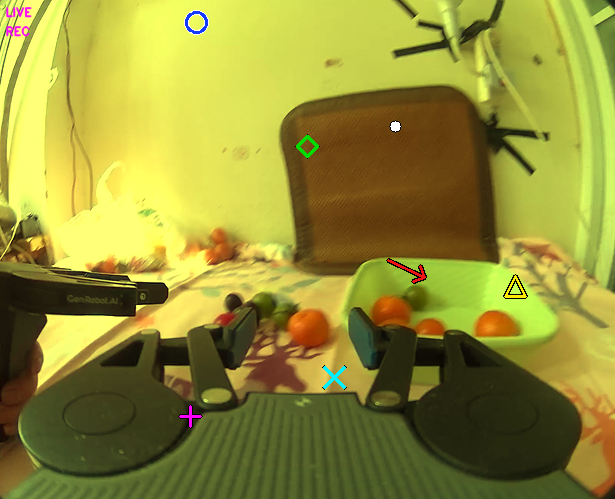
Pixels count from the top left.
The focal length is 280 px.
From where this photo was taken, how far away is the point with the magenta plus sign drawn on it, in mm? 49
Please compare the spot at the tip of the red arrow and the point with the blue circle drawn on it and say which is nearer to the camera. spot at the tip of the red arrow
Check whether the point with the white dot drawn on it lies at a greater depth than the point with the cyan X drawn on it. Yes
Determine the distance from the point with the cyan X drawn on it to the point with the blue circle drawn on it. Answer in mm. 732
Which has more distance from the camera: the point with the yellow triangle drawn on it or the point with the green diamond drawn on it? point with the green diamond drawn on it
